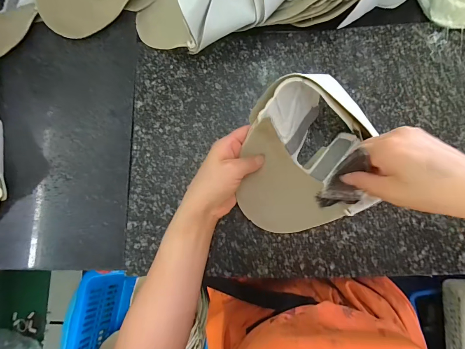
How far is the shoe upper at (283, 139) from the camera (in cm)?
35.0
